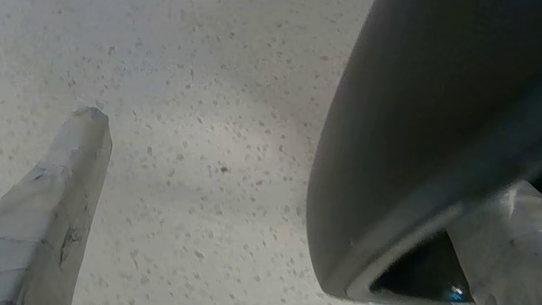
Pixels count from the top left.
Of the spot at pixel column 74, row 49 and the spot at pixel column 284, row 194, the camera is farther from the spot at pixel column 74, row 49.
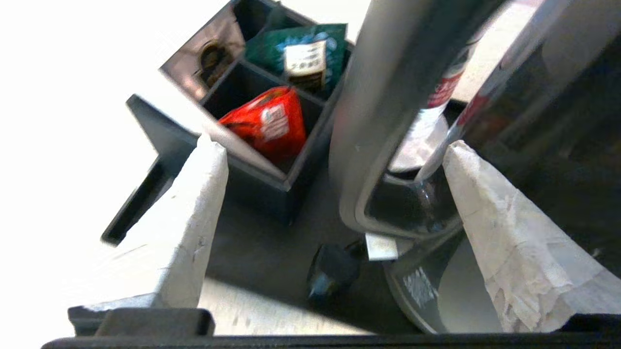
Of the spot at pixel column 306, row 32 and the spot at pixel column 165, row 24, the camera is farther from the spot at pixel column 165, row 24.
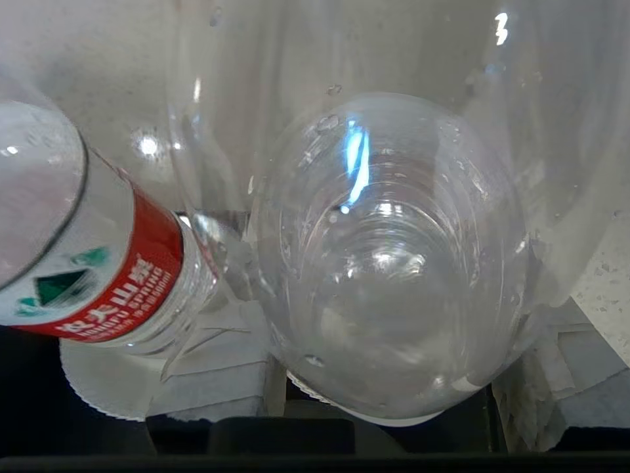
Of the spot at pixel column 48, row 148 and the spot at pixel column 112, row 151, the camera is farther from the spot at pixel column 112, row 151.
